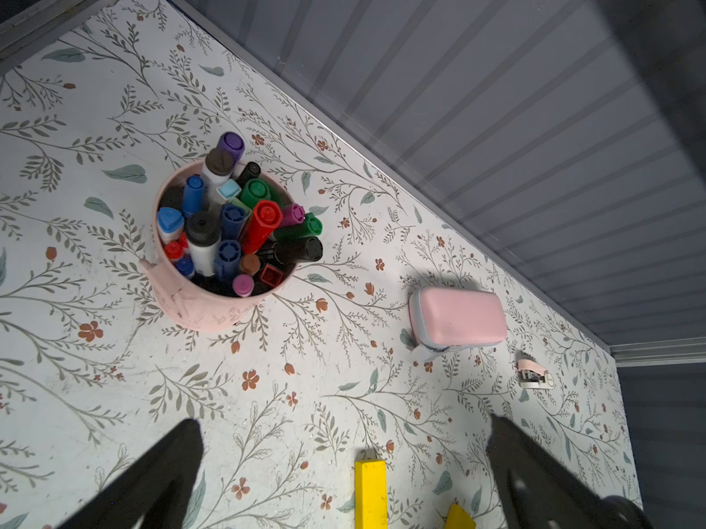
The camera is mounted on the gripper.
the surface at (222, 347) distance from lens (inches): 10.3
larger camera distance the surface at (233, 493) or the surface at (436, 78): surface at (436, 78)
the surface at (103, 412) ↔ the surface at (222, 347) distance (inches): 3.5
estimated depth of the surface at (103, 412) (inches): 8.1
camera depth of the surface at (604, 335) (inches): 29.4
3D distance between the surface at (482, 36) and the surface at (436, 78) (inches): 2.4
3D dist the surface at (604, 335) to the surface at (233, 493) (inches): 34.6
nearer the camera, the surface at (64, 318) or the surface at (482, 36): surface at (64, 318)
